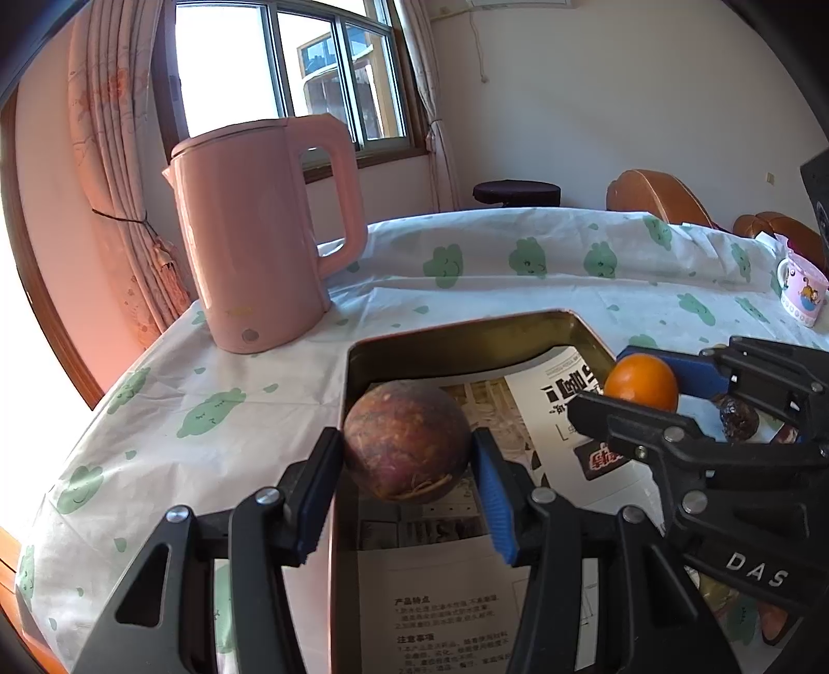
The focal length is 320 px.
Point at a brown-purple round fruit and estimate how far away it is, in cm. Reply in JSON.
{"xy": [407, 434], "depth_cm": 9.7}
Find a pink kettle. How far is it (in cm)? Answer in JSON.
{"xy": [237, 181], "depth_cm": 20.7}
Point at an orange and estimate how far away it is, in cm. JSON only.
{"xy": [640, 377], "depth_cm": 9.3}
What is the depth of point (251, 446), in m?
0.186
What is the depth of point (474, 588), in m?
0.107
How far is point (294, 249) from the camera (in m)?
0.270
